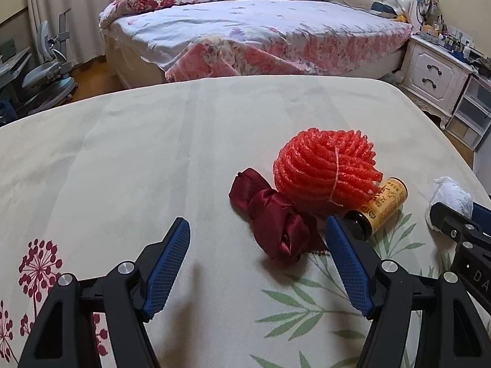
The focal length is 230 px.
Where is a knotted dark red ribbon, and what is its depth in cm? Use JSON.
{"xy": [286, 232], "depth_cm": 11.8}
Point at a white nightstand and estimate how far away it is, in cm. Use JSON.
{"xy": [434, 79], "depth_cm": 124.1}
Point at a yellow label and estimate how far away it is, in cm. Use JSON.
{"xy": [390, 197], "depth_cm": 13.9}
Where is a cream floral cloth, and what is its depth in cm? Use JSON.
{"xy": [74, 187], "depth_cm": 15.8}
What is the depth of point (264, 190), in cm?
13.9
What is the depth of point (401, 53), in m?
1.306
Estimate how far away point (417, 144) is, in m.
0.214
